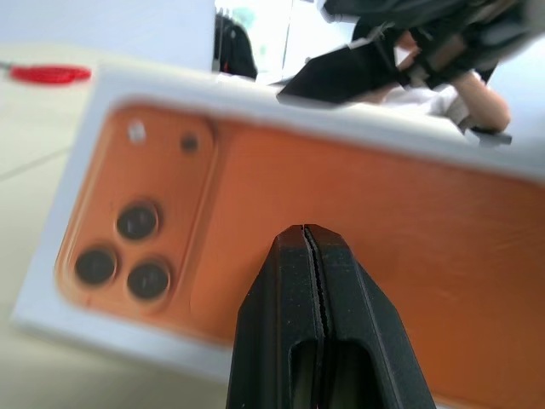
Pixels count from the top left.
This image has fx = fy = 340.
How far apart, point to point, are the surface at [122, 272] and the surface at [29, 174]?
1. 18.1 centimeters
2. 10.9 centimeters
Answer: 1.
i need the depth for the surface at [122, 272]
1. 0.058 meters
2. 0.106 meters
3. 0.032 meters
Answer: 2.
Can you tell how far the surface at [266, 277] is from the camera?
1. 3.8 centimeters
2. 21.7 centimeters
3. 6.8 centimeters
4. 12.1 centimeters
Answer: 3.
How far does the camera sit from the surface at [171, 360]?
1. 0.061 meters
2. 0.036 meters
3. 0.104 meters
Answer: 3.
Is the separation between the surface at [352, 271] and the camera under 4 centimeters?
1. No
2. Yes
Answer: 1.
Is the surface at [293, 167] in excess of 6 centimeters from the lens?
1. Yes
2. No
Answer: 1.
